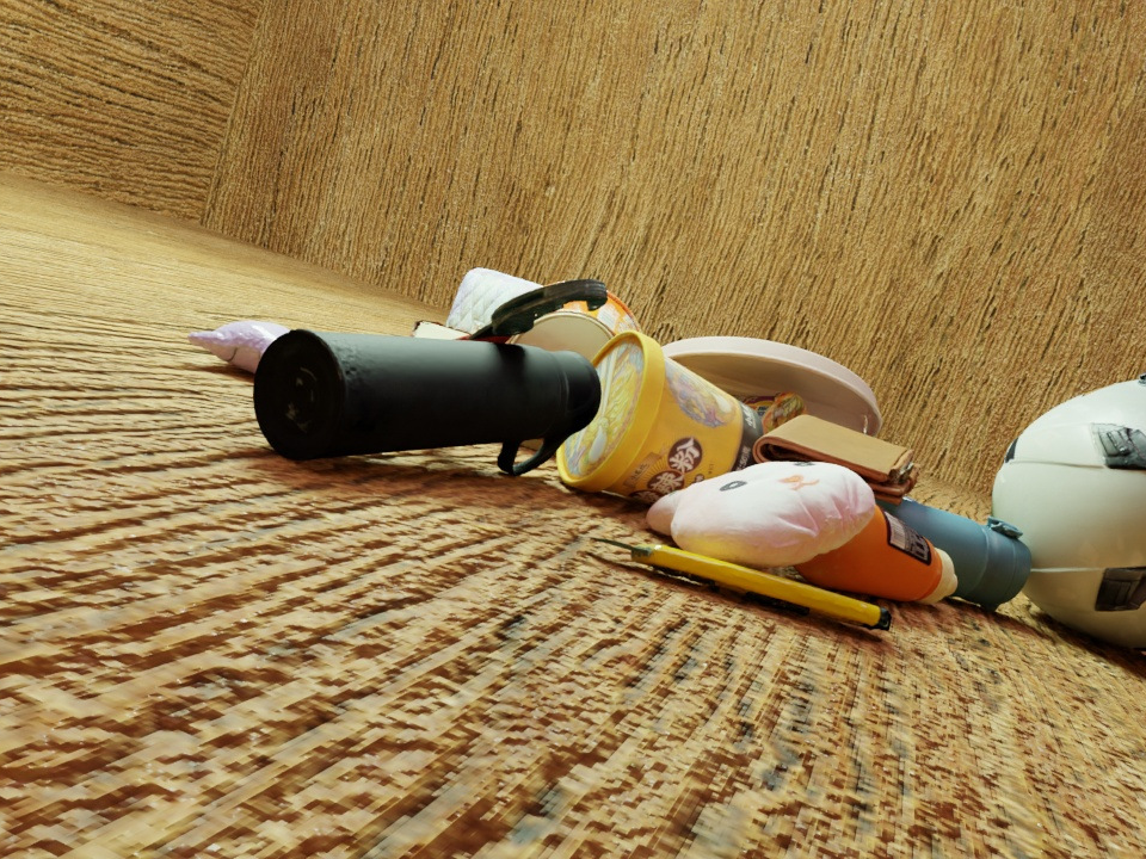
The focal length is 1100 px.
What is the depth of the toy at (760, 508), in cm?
66.7
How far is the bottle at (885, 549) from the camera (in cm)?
73.8
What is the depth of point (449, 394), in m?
0.633
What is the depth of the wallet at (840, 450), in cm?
79.0
